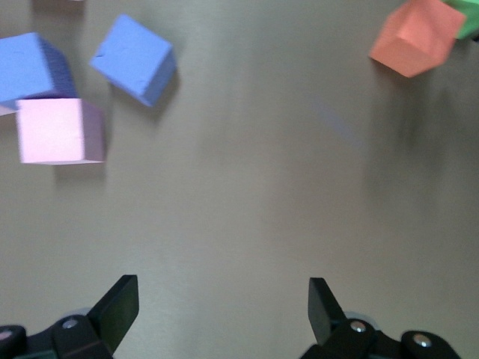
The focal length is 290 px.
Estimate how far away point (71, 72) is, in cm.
34.5
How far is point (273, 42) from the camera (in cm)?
36.6
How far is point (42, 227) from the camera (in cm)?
35.1
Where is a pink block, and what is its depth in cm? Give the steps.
Position in the image: (57, 131)
Opposite edges: (59, 98), (62, 163)
Apparent size = √((62 − 59)² + (163 − 98)²) = 65 px
Physical size ≈ 6.6 cm
Depth = focal length × physical size / apparent size = 290 × 6.6 / 65 = 29.4 cm
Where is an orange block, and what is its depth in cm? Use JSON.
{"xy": [415, 37], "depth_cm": 32.0}
